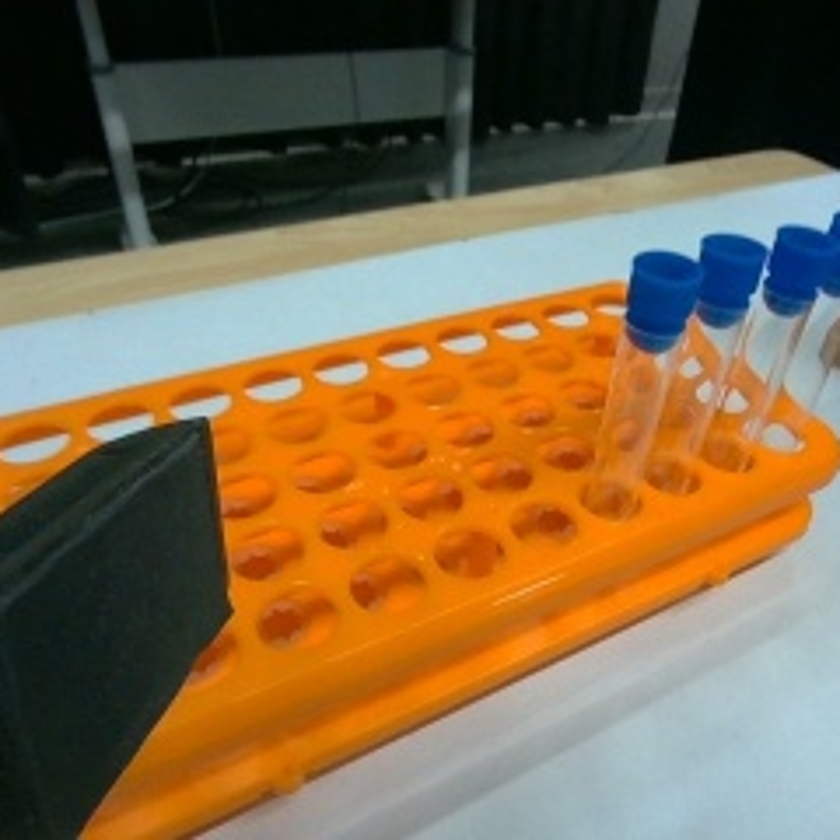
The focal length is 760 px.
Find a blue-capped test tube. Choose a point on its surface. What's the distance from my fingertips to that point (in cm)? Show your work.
Where the fingertips would meet: pixel (591, 465), depth ~ 11.2 cm
Blue-capped test tube: pixel (663, 271), depth ~ 17.4 cm
Ahead = object depth - fingertip depth = 17.4 - 11.2 = 6.2 cm
Right of the fingertips ~ 2.2 cm
Down from the fingertips ~ -4.1 cm
Total distance = sqrt(ahead**2 + right**2 + down**2) = sqrt(6.2**2 + 2.2**2 + (-4.1)**2) = 7.8 cm
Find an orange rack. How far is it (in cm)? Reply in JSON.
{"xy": [432, 572], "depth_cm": 18.7}
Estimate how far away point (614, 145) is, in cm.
246.3
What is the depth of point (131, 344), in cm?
33.2
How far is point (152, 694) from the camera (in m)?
0.072
